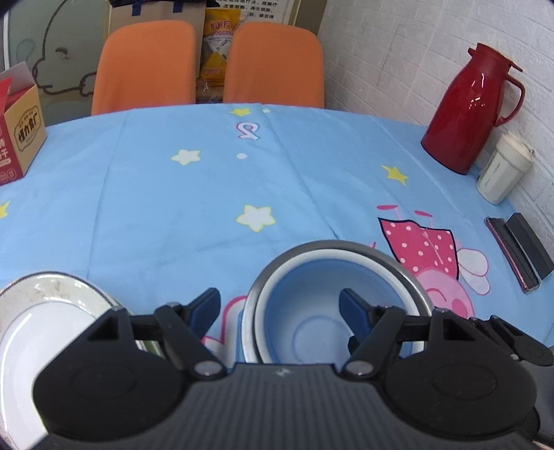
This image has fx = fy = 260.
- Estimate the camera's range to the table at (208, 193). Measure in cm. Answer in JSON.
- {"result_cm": 26.7}
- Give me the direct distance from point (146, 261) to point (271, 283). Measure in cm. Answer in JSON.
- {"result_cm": 11.9}
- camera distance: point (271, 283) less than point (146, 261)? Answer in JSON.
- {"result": true}
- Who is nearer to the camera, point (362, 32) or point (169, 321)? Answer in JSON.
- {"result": "point (169, 321)"}
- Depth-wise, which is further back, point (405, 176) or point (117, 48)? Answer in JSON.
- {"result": "point (117, 48)"}
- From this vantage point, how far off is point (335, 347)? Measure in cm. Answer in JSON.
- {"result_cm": 18.2}
